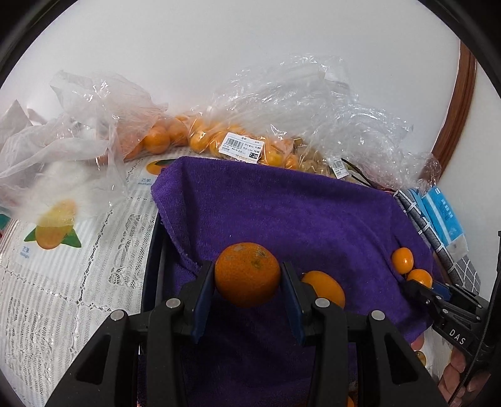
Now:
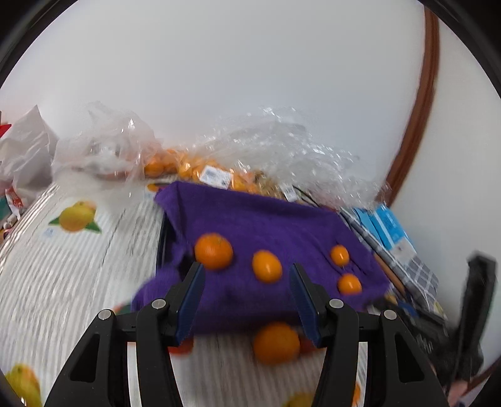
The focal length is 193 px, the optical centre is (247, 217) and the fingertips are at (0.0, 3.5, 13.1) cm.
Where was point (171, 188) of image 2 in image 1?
[174, 168]
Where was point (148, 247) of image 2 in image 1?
[140, 268]
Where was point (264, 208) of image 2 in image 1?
[308, 191]
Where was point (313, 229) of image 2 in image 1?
[369, 218]
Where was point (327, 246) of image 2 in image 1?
[386, 244]
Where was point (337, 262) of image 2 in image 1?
[399, 268]
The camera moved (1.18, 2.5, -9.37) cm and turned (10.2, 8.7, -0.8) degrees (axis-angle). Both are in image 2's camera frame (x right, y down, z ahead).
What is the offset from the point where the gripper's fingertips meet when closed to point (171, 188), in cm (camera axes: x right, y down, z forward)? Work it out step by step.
Match in image 1: (174, 168)
Lens distortion: small
Without the rotation = (174, 168) rotated by (-10.2, -8.7, 0.8) degrees = (142, 200)
Shift in x = 142 - 171 = -29 px
Pixels from centre = 142 - 247 = -105 px
Depth = (focal length × move right - pixels from centre × move ahead) / shift = (193 × 1.18 - (-105) × (-9.37)) / (-29) = (227.74 - 983.85) / (-29) = -756.11 / (-29) = 26.1 cm
Right of the camera ≈ -11.0 cm
Down from the camera ≈ -4.3 cm
Offset = (right, down, depth) - fingertips = (-11.0, -4.3, 26.1) - (0.0, 3.5, 13.1) = (-11.0, -7.8, 13.0) cm
Between the fingers? no
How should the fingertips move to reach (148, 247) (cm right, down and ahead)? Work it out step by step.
Match in image 1: (140, 268)
Lens distortion: significant, but it mostly cancels in the depth
Without the rotation = (140, 268) rotated by (-10.2, -8.7, 0.8) degrees = (87, 313)
Shift in y = 313 - 247 = 66 px
Pixels from centre = 313 - 217 = 96 px
Depth = (focal length × move down - pixels from centre × move ahead) / shift = (193 × 2.5 - 96 × (-9.37)) / 66 = (482.5 - (-899.52)) / 66 = 1382.02 / 66 = 20.9 cm
Right of the camera ≈ -11.9 cm
Down from the camera ≈ 3.7 cm
Offset = (right, down, depth) - fingertips = (-11.9, 3.7, 20.9) - (0.0, 3.5, 13.1) = (-11.9, 0.2, 7.8) cm
Between the fingers? no
